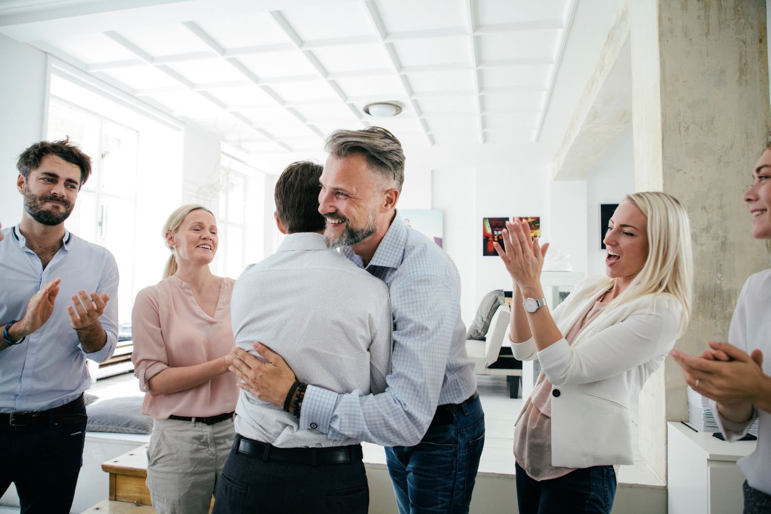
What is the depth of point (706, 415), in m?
2.240
